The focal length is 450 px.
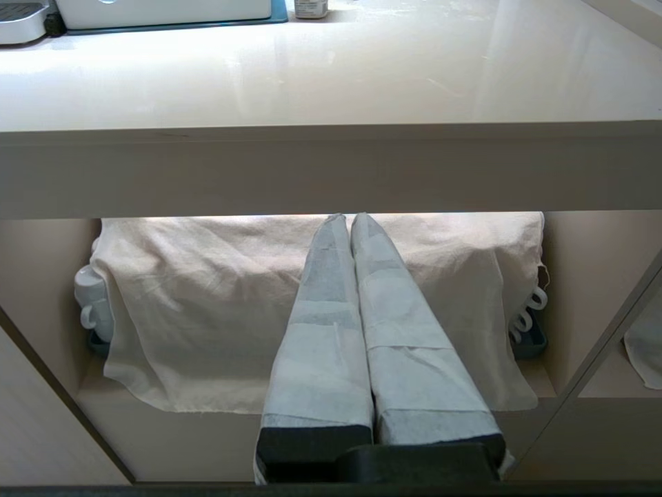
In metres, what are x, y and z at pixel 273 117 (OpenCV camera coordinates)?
(-0.053, -0.119, 0.412)

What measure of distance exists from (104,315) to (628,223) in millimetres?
776

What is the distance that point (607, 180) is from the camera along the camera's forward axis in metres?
0.457

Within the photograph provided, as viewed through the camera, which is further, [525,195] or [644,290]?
[644,290]

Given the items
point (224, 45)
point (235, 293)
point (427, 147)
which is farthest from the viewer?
point (235, 293)

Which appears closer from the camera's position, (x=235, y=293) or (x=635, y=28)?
(x=635, y=28)

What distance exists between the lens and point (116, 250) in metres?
0.744

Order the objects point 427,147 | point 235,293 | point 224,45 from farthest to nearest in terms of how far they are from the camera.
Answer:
point 235,293 → point 224,45 → point 427,147

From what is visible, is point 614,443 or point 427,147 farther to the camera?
point 614,443

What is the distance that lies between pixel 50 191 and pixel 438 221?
1.785ft

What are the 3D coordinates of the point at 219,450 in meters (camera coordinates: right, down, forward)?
(-0.219, 0.397, 0.872)

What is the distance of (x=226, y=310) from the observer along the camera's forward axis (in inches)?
28.84

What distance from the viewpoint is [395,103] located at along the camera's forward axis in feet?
1.421

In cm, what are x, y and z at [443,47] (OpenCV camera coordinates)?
(13.2, -23.7, 54.3)

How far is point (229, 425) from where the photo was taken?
79.2cm

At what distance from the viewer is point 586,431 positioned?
0.850 meters

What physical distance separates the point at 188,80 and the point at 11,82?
20.0 cm

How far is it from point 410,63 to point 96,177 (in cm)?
35.3

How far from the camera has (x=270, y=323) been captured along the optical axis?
737 mm

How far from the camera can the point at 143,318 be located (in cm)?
73.1

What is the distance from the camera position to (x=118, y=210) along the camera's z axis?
46.1cm

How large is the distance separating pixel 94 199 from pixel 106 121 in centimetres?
8.6

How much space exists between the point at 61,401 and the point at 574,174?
813 millimetres
